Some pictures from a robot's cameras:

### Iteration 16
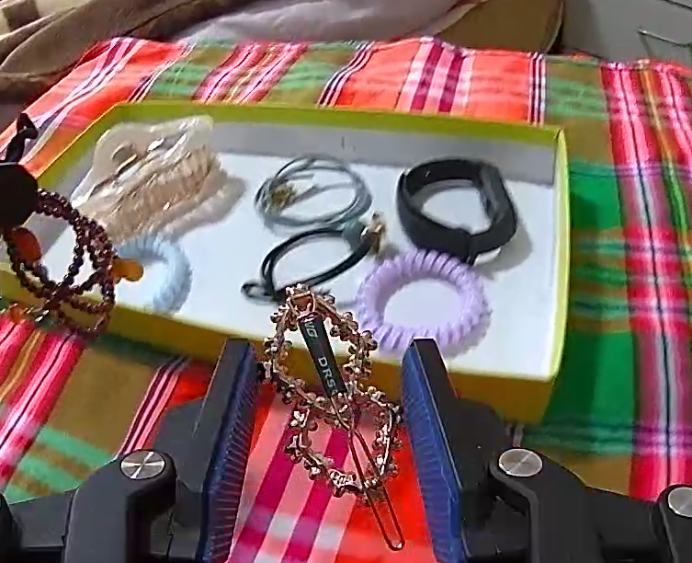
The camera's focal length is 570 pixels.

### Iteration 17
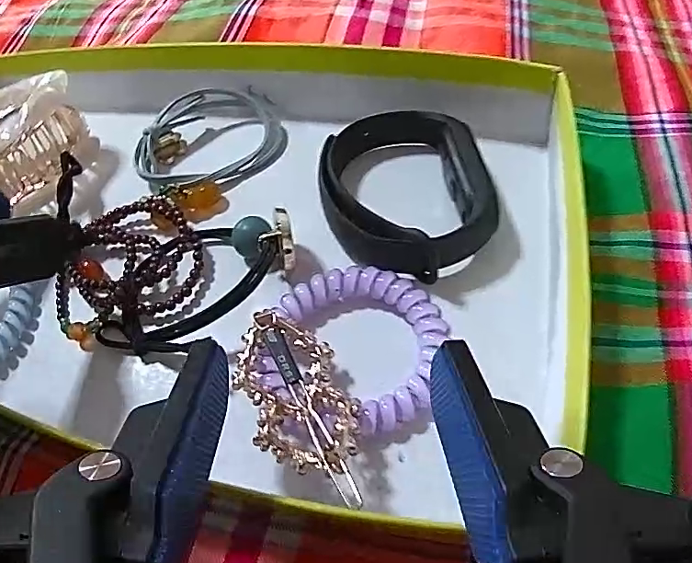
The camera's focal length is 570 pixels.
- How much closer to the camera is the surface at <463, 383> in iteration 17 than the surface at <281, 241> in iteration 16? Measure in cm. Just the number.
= 17.6
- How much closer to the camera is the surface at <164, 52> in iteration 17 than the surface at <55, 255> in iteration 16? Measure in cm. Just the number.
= 8.1
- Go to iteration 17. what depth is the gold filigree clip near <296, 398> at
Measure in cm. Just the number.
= 14.4
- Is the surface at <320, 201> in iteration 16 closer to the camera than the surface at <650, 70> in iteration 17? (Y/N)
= N
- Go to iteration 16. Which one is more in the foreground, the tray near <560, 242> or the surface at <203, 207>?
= tray near <560, 242>
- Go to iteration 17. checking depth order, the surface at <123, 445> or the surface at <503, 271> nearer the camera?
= surface at <123, 445>
